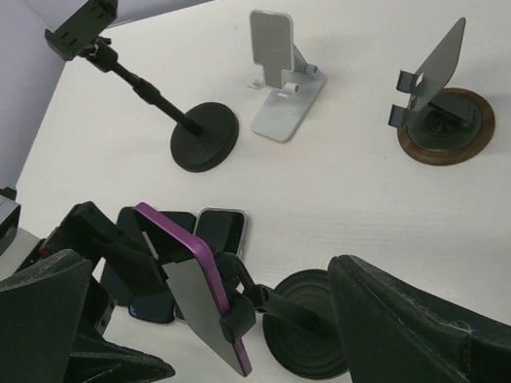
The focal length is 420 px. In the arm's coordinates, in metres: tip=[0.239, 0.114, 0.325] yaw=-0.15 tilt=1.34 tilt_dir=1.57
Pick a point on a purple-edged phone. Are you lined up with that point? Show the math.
Purple-edged phone: pixel (185, 253)
Where the gripper would land if it went straight down: (383, 340)
Offset right in the image ≈ -0.052 m
Offset up in the image ≈ 0.024 m
Image right, in the arm's axes = (cos(yaw), sin(yaw)) = (cos(-0.15), sin(-0.15)) = (0.989, -0.149)
Image up, in the arm's axes = (-sin(yaw), cos(yaw)) = (0.149, 0.989)
Move = offset right × image right + offset up × image up = -0.052 × (0.989, -0.149) + 0.024 × (0.149, 0.989) = (-0.048, 0.031) m
New position = tip + move = (0.239, 0.114) + (-0.048, 0.031) = (0.191, 0.145) m
Distance to move = √((-0.048)² + 0.031²) = 0.057 m
Lined up (within 0.02 m)? 0.057 ≥ 0.02, so no
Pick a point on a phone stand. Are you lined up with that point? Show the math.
Phone stand: pixel (285, 57)
Where the gripper would land if it went straight down: (383, 340)
Offset right in the image ≈ -0.049 m
Offset up in the image ≈ 0.315 m
Image right, in the arm's axes = (cos(yaw), sin(yaw)) = (cos(-0.15), sin(-0.15)) = (0.989, -0.149)
Image up, in the arm's axes = (-sin(yaw), cos(yaw)) = (0.149, 0.989)
Move = offset right × image right + offset up × image up = -0.049 × (0.989, -0.149) + 0.315 × (0.149, 0.989) = (-0.002, 0.319) m
New position = tip + move = (0.239, 0.114) + (-0.002, 0.319) = (0.237, 0.433) m
Distance to move = √((-0.002)² + 0.319²) = 0.319 m
Lined up (within 0.02 m)? 0.319 ≥ 0.02, so no
